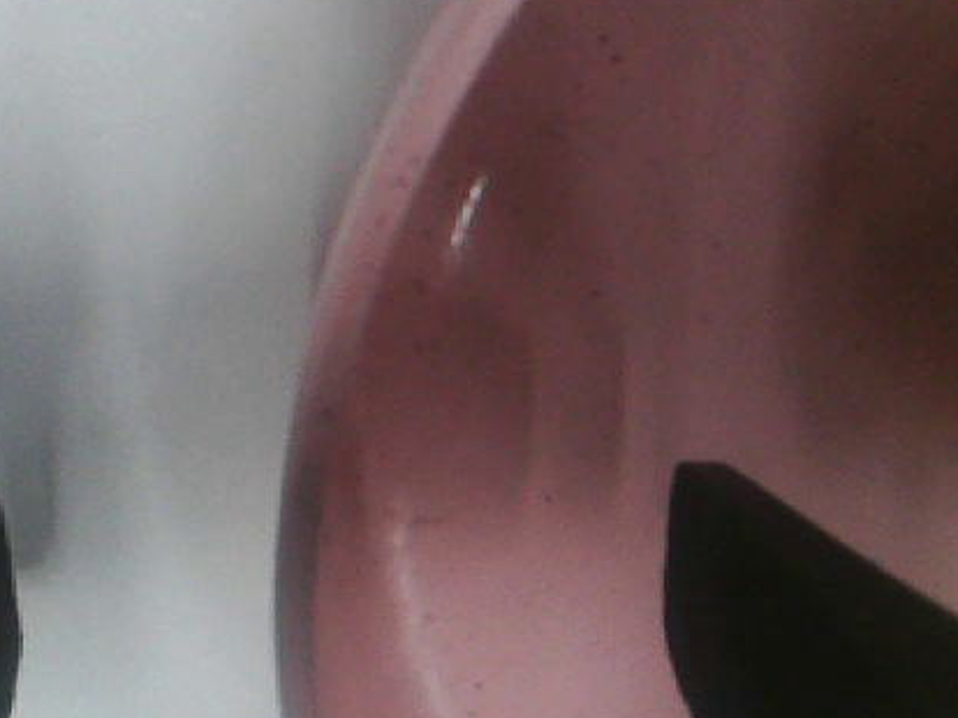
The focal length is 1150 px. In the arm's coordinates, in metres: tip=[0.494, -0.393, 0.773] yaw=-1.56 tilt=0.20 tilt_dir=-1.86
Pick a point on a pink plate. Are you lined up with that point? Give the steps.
Pink plate: at (665, 209)
Going straight down, the gripper lands at: (290, 469)
Error right in the image ≈ 0.039 m
Error up in the image ≈ 0.033 m
Image right, in the arm's axes = (cos(yaw), sin(yaw)) = (cos(-1.56), sin(-1.56)) = (0.011, -1.000)
Image up, in the arm's axes = (-sin(yaw), cos(yaw)) = (1.000, 0.011)
Move = error right × image right + error up × image up = 0.039 × (0.011, -1.000) + 0.033 × (1.000, 0.011) = (0.033, -0.039) m
New position = tip + move = (0.494, -0.393) + (0.033, -0.039) = (0.527, -0.432) m
Distance to move = √(0.033² + (-0.039)²) = 0.051 m
Lined up (within 0.02 m)? 0.051 ≥ 0.02, so no
